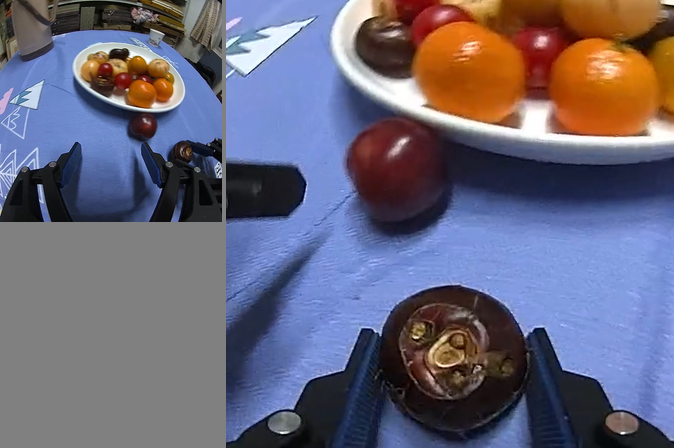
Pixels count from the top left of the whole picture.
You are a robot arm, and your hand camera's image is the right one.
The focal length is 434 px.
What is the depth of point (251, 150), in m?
0.22
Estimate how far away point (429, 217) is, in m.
0.17
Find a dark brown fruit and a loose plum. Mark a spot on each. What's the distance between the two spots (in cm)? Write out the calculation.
Dark brown fruit: pixel (455, 364), depth ≈ 10.6 cm
Loose plum: pixel (396, 167), depth ≈ 14.9 cm
Gap in the image plane ≈ 6.0 cm
Depth gap = 14.9 - 10.6 = 4.3 cm
Total distance = √(gap in the image plane² + depth gap²) = √(6.0² + 4.3²) = 7.4 cm
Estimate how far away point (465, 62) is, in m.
0.16
